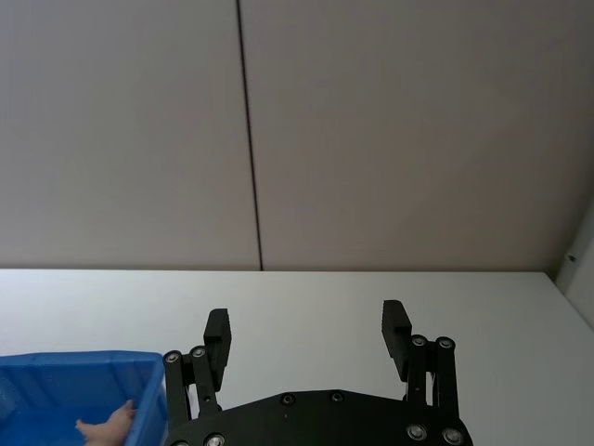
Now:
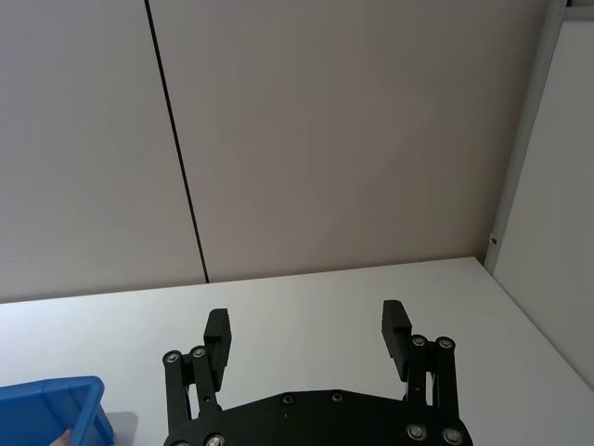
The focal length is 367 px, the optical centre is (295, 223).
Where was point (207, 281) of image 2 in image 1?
[261, 268]
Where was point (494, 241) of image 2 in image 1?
[572, 258]
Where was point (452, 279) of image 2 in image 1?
[518, 293]
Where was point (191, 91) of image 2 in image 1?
[269, 76]
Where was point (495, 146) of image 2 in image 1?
[587, 155]
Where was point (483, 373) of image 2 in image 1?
[553, 400]
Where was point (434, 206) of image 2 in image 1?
[508, 214]
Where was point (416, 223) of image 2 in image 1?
[484, 230]
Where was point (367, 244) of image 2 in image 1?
[428, 248]
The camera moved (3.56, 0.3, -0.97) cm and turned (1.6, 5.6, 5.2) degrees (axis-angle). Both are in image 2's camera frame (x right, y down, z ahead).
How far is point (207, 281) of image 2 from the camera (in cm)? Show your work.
Same point in image 1: (261, 268)
Lens distortion: small
Corrected for the turn = (261, 268) rotated by (-1.6, -5.6, -5.2) degrees = (229, 284)
Shift in x = 229 - 207 = 22 px
Pixels from centre = 229 - 295 = -66 px
Depth = (focal length * move right - pixels from centre * move ahead) / shift = (367 * 3.56 - (-66) * (-0.97)) / 22 = (1306.52 - 64.02) / 22 = 1242.5 / 22 = 56.5 cm
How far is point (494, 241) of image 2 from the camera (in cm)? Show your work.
Same point in image 1: (572, 258)
Lens distortion: small
Corrected for the turn = (572, 258) rotated by (-1.6, -5.6, -5.2) degrees = (522, 244)
Shift in x = 522 - 494 = 28 px
Pixels from centre = 522 - 295 = 227 px
Depth = (focal length * move right - pixels from centre * move ahead) / shift = (367 * 3.56 - 227 * (-0.97)) / 28 = (1306.52 - (-220.19)) / 28 = 1526.71 / 28 = 54.5 cm
